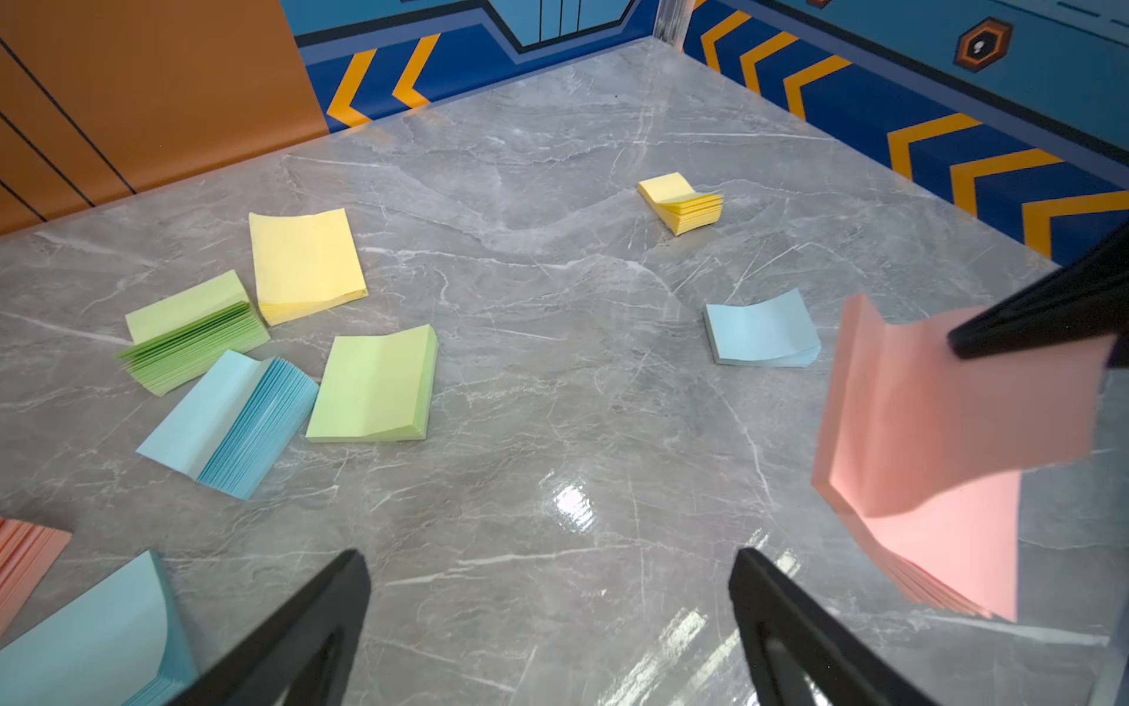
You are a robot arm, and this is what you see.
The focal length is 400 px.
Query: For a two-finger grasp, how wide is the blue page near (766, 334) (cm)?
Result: 5.3
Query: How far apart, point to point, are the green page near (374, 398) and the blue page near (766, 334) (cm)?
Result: 30.7
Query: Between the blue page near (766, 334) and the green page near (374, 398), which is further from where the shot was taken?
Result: blue page
